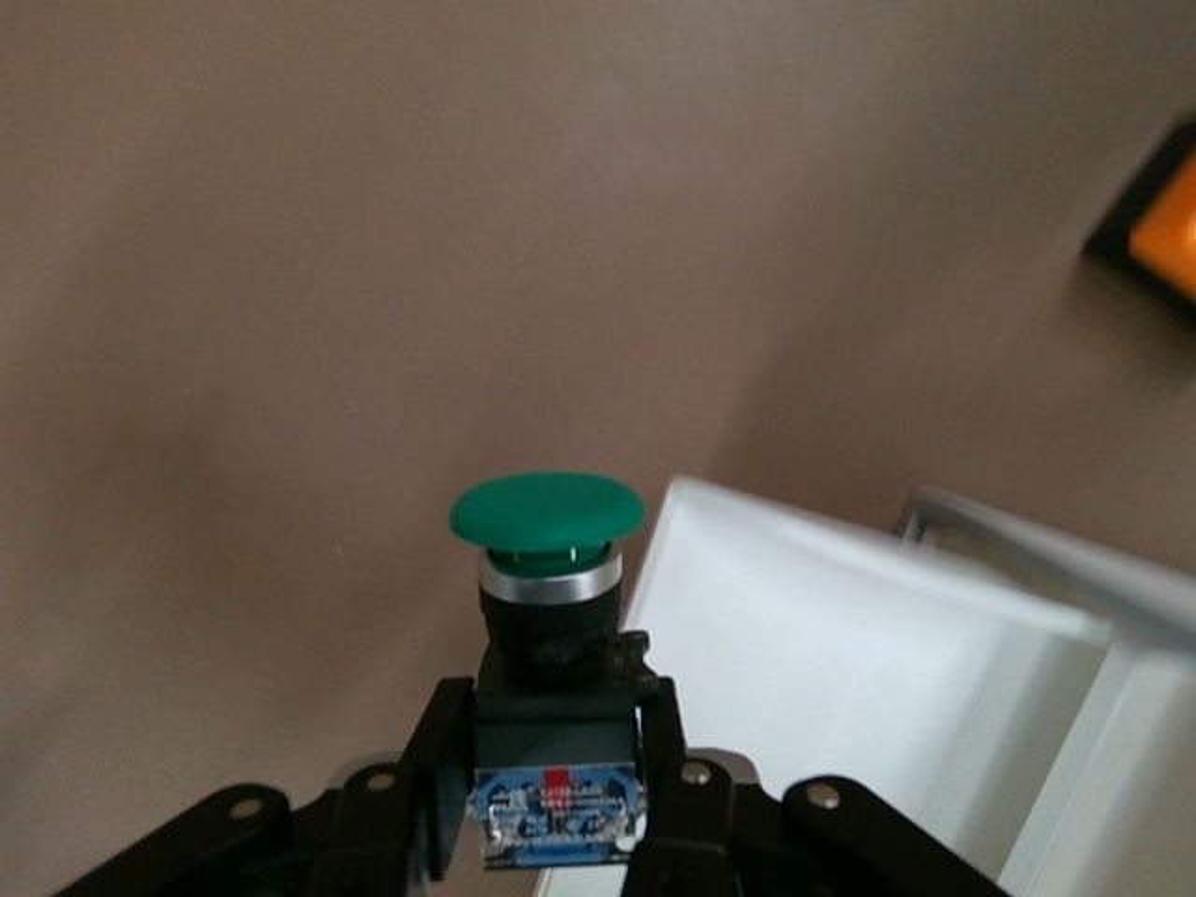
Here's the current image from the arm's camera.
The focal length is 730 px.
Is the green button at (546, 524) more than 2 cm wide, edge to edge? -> Yes
